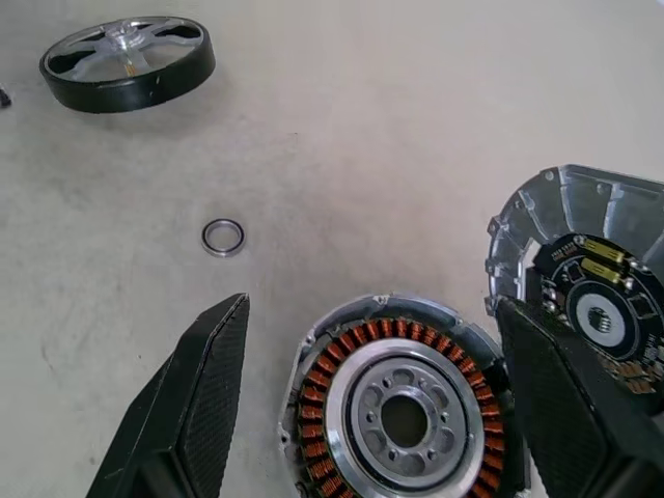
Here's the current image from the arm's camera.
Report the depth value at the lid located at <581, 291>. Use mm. 111 millimetres.
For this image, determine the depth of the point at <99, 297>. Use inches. 6.4 inches.
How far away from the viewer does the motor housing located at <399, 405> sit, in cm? 12.8 centimetres.
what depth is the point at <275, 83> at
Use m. 0.263 metres.
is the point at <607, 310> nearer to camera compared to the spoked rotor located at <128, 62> Yes.
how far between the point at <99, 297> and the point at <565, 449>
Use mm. 160 millimetres.
